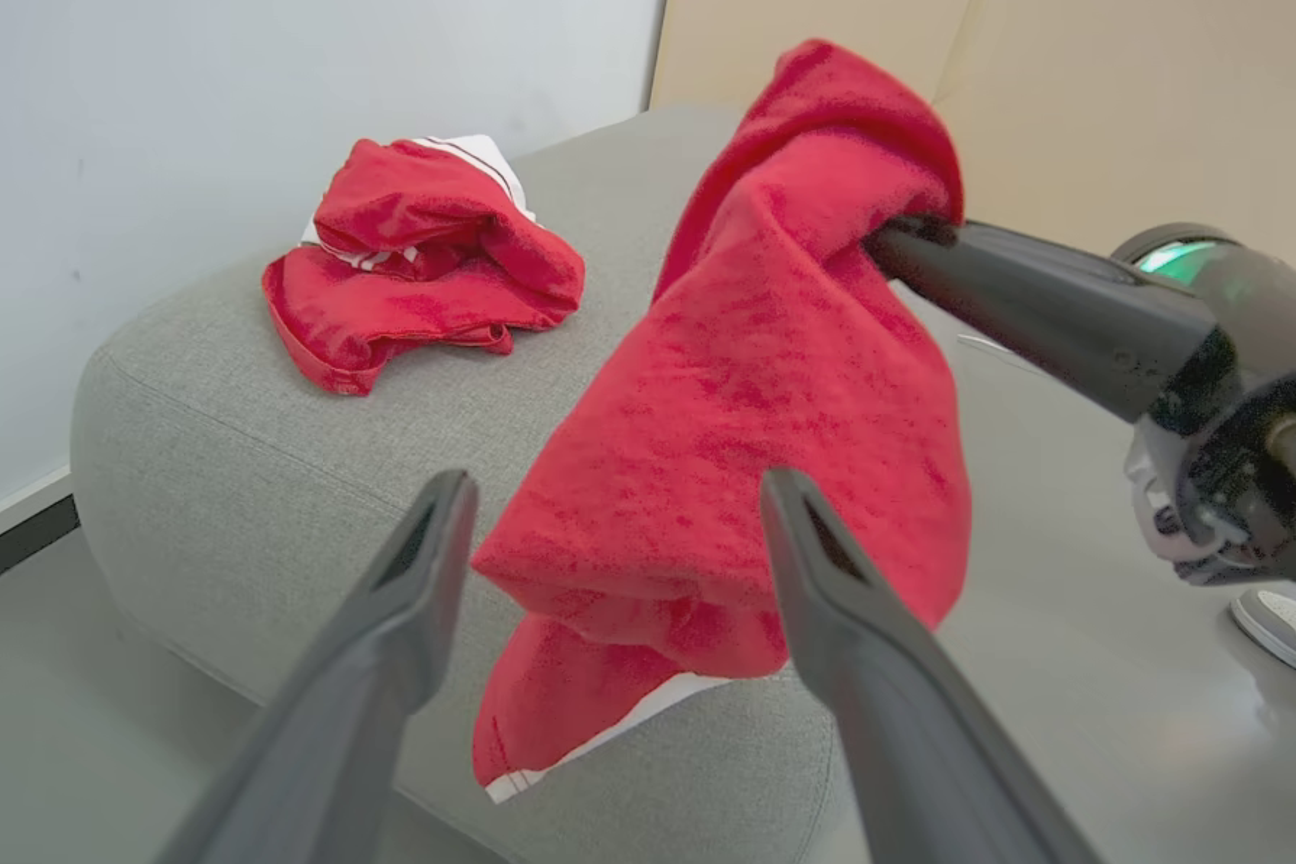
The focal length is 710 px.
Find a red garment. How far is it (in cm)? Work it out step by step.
Pixel: (488, 281)
Opposite edges: (317, 384), (504, 186)
Size in pixels = sqrt((504 - 317)^2 + (384 - 186)^2) = 272 px
Physical size: about 16.5 cm
Depth = focal length * physical size / size in pixels = 710 * 16.5 / 272 = 43.1 cm
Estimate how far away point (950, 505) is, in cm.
14.3
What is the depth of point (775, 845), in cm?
35.1
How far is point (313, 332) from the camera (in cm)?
41.4
